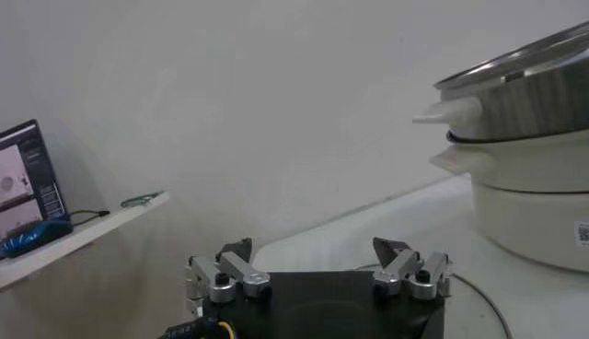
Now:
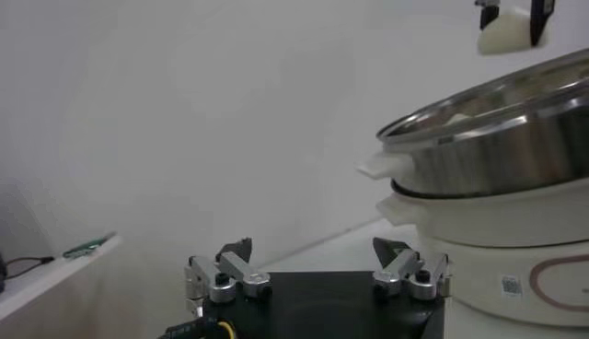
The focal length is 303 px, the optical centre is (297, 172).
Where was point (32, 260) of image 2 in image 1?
[90, 213]
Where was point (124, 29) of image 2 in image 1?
out of view
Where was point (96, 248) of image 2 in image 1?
[150, 200]
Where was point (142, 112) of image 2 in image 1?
[189, 76]
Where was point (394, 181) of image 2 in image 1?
[450, 132]
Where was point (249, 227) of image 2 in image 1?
[290, 192]
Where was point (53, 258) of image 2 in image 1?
[109, 211]
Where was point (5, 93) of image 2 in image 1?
[68, 57]
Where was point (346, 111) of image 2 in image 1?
[393, 75]
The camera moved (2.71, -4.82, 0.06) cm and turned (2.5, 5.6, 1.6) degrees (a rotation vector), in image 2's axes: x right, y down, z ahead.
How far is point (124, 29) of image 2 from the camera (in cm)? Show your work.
Same point in image 1: out of view, so can't triangulate
Depth ≈ 62.9 cm
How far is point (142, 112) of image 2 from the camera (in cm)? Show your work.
Same point in image 1: (189, 76)
Lens distortion: small
With the camera's turn undone = (189, 76) rotated by (-2.5, -5.6, -1.6) degrees = (153, 90)
Shift in y = 90 - 112 = -22 px
Pixels from centre = 90 - 172 = -82 px
Depth = (focal length * move down - pixels from centre * move ahead) / shift = (303 * (-4.82) - (-82) * 0.06) / (-22) = (-1460.46 - (-4.92)) / (-22) = -1455.54 / (-22) = 66.2 cm
